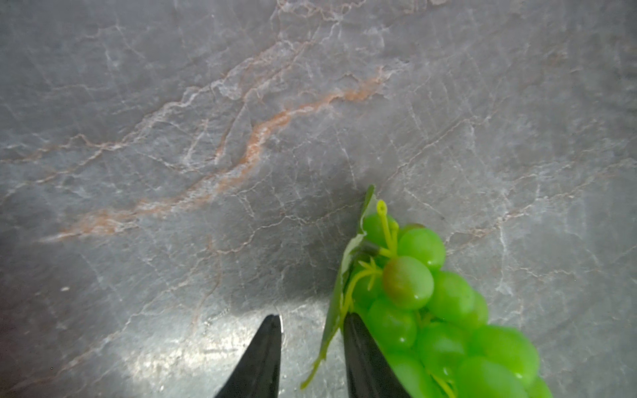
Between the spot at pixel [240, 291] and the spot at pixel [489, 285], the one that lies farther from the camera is the spot at pixel [489, 285].
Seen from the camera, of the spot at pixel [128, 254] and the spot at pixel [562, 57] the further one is the spot at pixel [562, 57].
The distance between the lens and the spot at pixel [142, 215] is 4.1 inches.
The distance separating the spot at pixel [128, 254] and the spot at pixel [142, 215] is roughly 0.7 inches.
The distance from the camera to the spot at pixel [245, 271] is 4.5 inches.
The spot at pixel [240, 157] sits 4.3 inches from the camera.
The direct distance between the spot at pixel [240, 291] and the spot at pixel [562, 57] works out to 9.4 inches.
